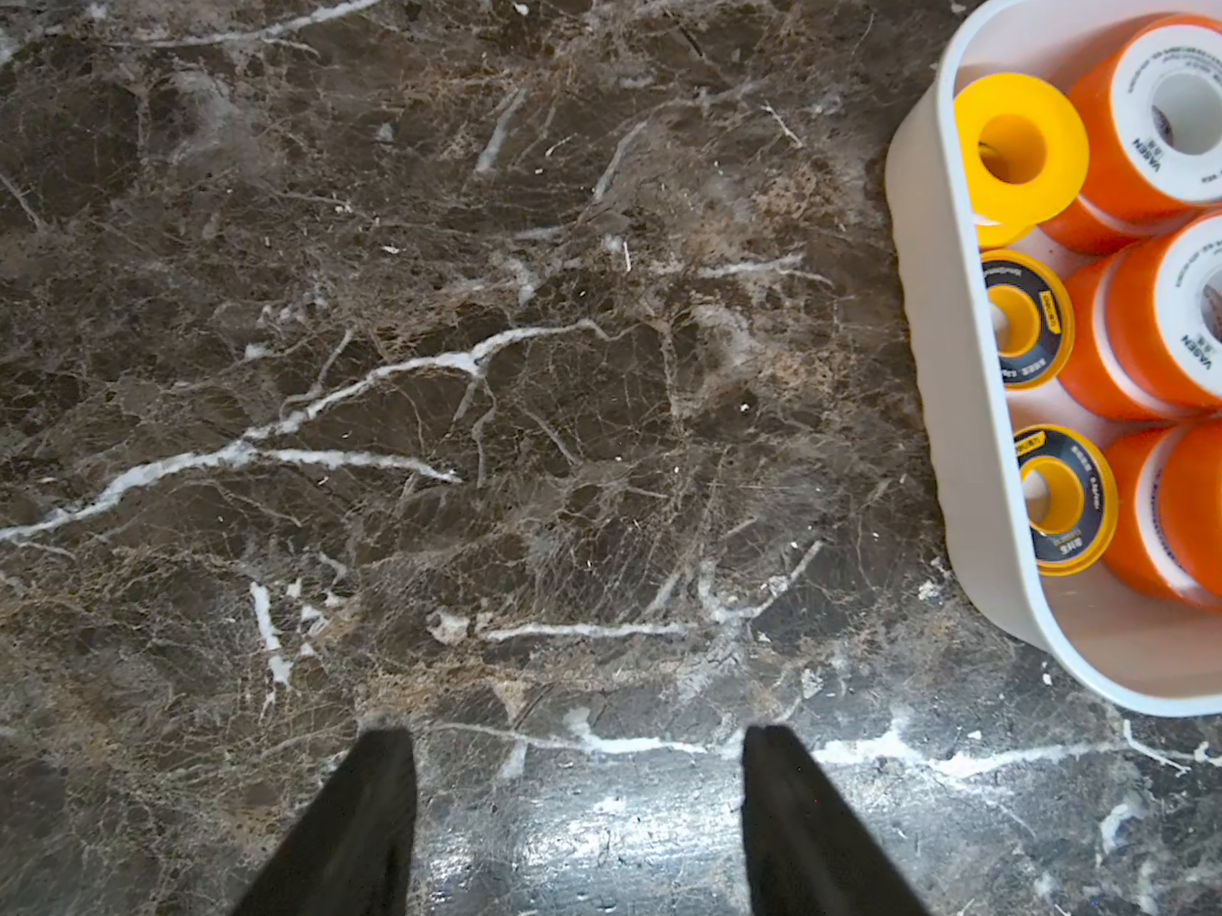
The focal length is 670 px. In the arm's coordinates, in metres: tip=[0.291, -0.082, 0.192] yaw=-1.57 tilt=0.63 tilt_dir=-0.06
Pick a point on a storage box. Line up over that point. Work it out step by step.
Storage box: pixel (1171, 660)
Where the gripper would land: (552, 582)
Gap right in the picture ≈ 0.228 m
Gap up in the picture ≈ -0.023 m
Picture right, in the arm's axes = (cos(yaw), sin(yaw)) = (cos(-1.57), sin(-1.57)) = (0.001, -1.000)
Picture up, in the arm's axes = (-sin(yaw), cos(yaw)) = (1.000, 0.001)
Move = gap right × picture right + gap up × picture up = 0.228 × (0.001, -1.000) + (-0.023) × (1.000, 0.001) = (-0.023, -0.228) m
Goal = tip + move = (0.291, -0.082) + (-0.023, -0.228) = (0.268, -0.310) m
Length of the move = √((-0.023)² + (-0.228)²) = 0.229 m
Already lined up (within 0.02 m)? 0.229 ≥ 0.02, so no
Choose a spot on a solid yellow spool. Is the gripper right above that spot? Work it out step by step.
Solid yellow spool: pixel (1017, 122)
Where the gripper would land: (552, 582)
Gap right in the picture ≈ 0.184 m
Gap up in the picture ≈ 0.171 m
Picture right, in the arm's axes = (cos(yaw), sin(yaw)) = (cos(-1.57), sin(-1.57)) = (0.001, -1.000)
Picture up, in the arm's axes = (-sin(yaw), cos(yaw)) = (1.000, 0.001)
Move = gap right × picture right + gap up × picture up = 0.184 × (0.001, -1.000) + 0.171 × (1.000, 0.001) = (0.171, -0.184) m
Goal = tip + move = (0.291, -0.082) + (0.171, -0.184) = (0.462, -0.266) m
Length of the move = √(0.171² + (-0.184)²) = 0.251 m
Lined up (within 0.02 m)? 0.251 ≥ 0.02, so no
